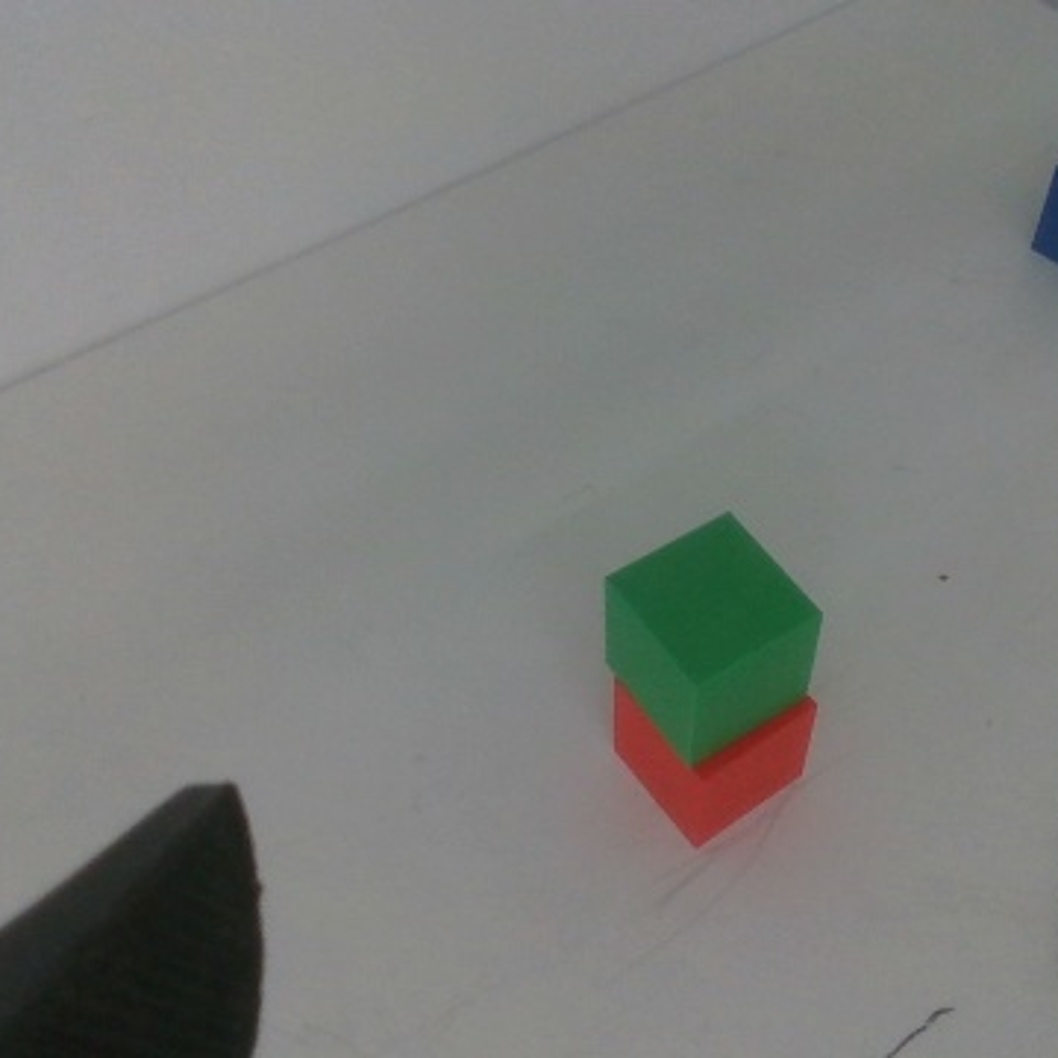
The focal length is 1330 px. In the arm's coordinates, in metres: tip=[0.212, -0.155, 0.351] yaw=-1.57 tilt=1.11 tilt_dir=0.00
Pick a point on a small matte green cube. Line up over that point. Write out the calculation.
Small matte green cube: at (709, 618)
Going straight down, the gripper lands: below the picture
Offset right in the picture: about 0.018 m
Offset up in the picture: about 0.194 m
Picture right, in the arm's axes = (cos(yaw), sin(yaw)) = (cos(-1.57), sin(-1.57)) = (0.001, -1.000)
Picture up, in the arm's axes = (-sin(yaw), cos(yaw)) = (1.000, 0.001)
Move = offset right * picture right + offset up * picture up = 0.018 * (0.001, -1.000) + 0.194 * (1.000, 0.001) = (0.194, -0.018) m
Goal = tip + move = (0.212, -0.155) + (0.194, -0.018) = (0.406, -0.173) m
Distance to move = sqrt(0.194^2 + (-0.018)^2) = 0.195 m
Lined up to begin with (within 0.02 m)? 0.195 >= 0.02, so no
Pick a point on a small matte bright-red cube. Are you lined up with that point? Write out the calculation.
Small matte bright-red cube: at (709, 792)
Going straight down, the gripper lands: below the picture
Offset right in the picture: about 0.018 m
Offset up in the picture: about 0.175 m
Picture right, in the arm's axes = (cos(yaw), sin(yaw)) = (cos(-1.57), sin(-1.57)) = (0.001, -1.000)
Picture up, in the arm's axes = (-sin(yaw), cos(yaw)) = (1.000, 0.001)
Move = offset right * picture right + offset up * picture up = 0.018 * (0.001, -1.000) + 0.175 * (1.000, 0.001) = (0.175, -0.018) m
Goal = tip + move = (0.212, -0.155) + (0.175, -0.018) = (0.387, -0.173) m
Distance to move = sqrt(0.175^2 + (-0.018)^2) = 0.176 m
Lined up (within 0.02 m)? 0.176 >= 0.02, so no
